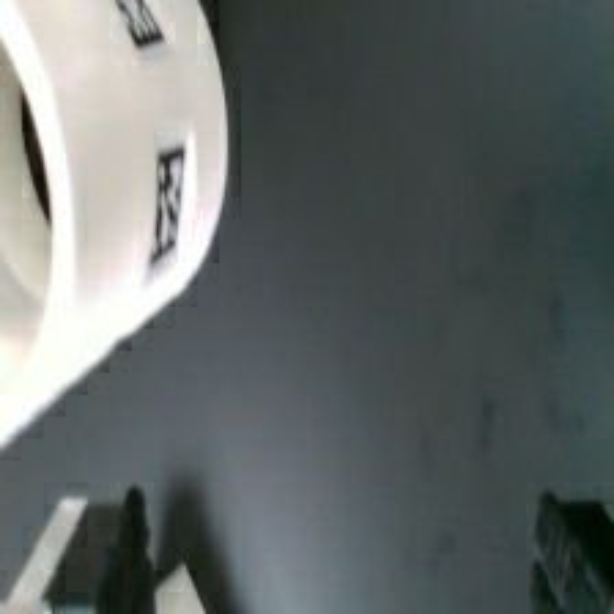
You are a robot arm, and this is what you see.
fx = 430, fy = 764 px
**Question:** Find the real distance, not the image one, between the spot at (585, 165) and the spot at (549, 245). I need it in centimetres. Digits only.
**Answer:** 2.3

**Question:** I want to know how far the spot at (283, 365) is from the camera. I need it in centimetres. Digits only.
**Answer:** 20.0

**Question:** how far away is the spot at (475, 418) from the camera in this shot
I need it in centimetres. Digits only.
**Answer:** 20.6

